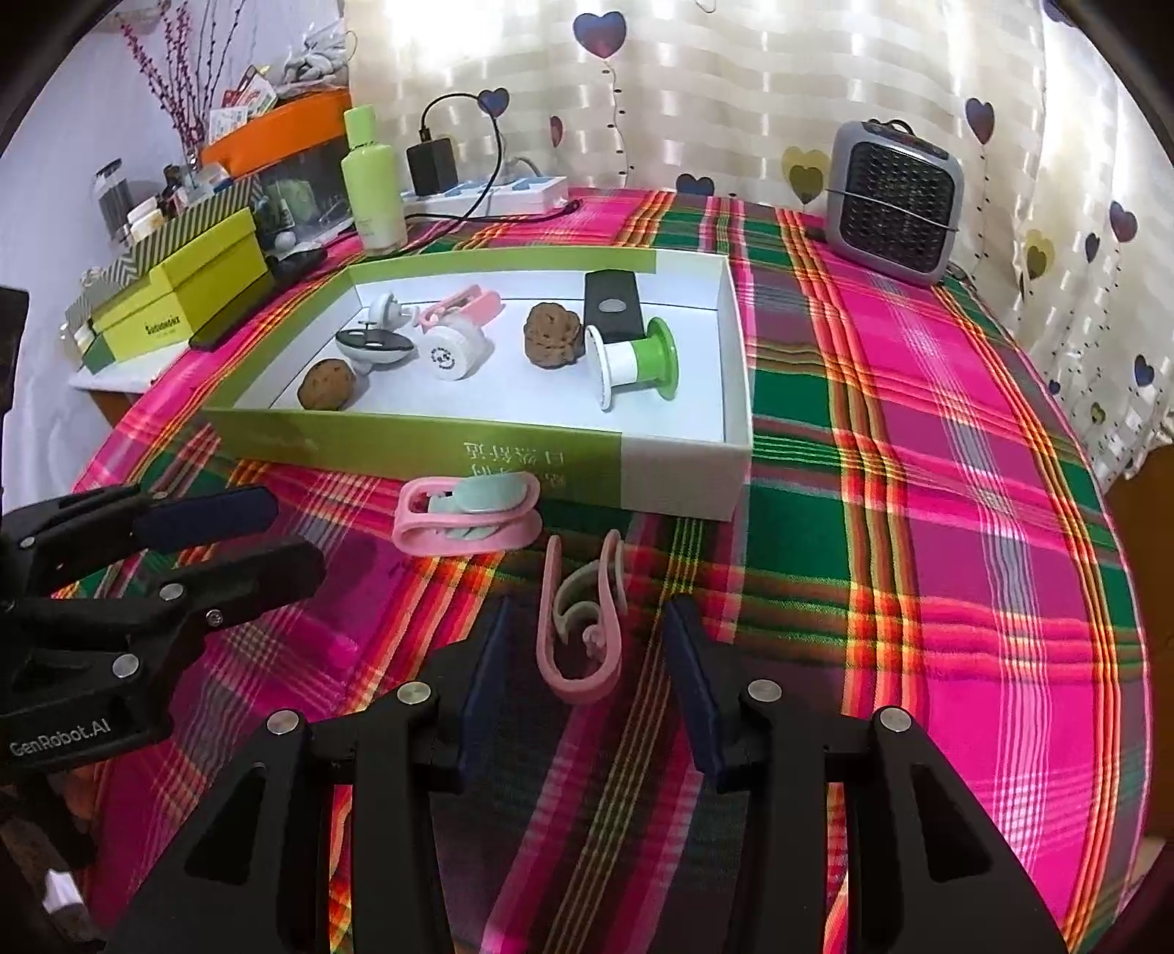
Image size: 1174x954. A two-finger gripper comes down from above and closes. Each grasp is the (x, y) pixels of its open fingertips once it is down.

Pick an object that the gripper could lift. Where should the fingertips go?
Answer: [[404, 376], [511, 348]]

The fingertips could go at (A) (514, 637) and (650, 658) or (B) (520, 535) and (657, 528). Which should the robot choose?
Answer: A

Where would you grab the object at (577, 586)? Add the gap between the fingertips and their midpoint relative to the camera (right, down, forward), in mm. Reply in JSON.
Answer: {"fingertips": [[509, 613], [663, 615]], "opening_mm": 44, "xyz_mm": [0, 35, 126]}

